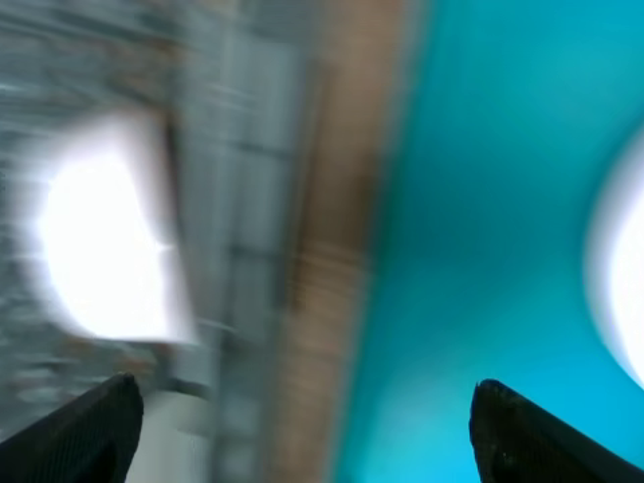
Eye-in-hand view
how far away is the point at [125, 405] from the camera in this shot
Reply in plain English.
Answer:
The point at [125, 405] sits 8.7 cm from the camera.
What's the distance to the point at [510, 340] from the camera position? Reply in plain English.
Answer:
From the lens, the point at [510, 340] is about 22.2 cm away.
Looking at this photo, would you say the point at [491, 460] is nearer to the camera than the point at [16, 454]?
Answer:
No.
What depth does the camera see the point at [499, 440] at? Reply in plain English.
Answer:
The point at [499, 440] has a depth from the camera of 8.3 cm.
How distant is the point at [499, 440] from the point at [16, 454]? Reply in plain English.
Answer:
The 3D distance between the point at [16, 454] and the point at [499, 440] comes to 8.1 cm.
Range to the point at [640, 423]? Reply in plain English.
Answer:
Looking through the camera, the point at [640, 423] is about 22.3 cm away.
